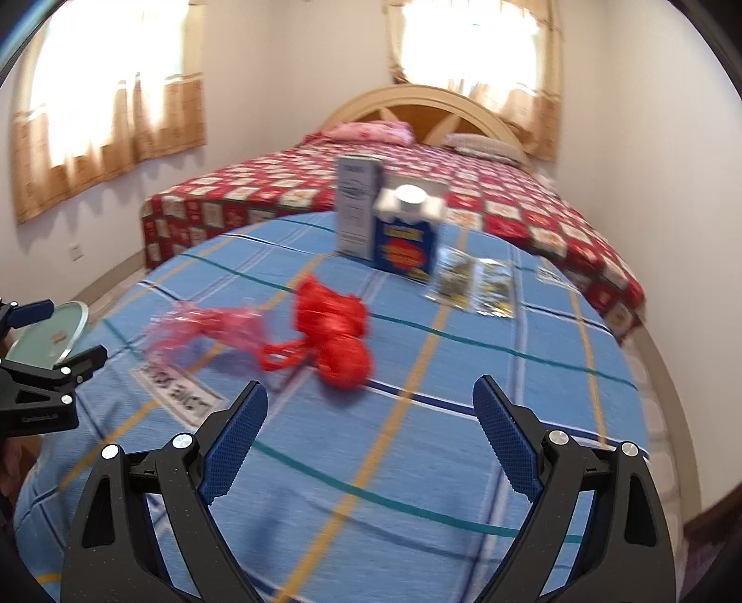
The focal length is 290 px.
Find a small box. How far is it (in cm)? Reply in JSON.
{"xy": [408, 225], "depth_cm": 30.4}
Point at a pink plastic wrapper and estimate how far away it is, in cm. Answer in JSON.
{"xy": [235, 327], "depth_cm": 19.3}
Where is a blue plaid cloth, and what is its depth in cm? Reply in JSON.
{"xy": [439, 518], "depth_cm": 12.2}
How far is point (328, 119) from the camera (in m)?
2.255
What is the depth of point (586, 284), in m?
0.483
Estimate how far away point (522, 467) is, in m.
0.063
